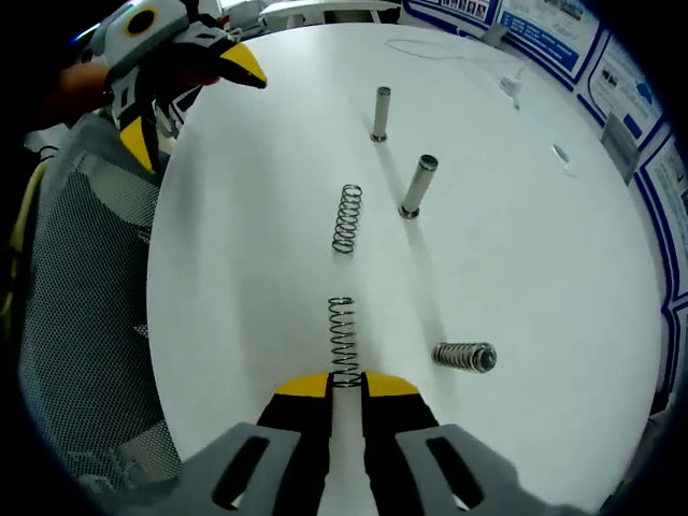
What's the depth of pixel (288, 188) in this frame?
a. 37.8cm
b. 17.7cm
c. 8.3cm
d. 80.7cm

b

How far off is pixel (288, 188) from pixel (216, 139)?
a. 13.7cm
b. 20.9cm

a

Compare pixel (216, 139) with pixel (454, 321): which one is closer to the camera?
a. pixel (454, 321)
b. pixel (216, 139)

a

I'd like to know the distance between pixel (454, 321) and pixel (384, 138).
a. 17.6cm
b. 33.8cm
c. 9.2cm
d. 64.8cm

a

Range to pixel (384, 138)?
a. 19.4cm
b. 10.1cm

a

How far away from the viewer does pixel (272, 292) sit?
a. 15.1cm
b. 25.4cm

a

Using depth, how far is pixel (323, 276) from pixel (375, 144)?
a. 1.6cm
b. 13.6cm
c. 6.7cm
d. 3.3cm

b

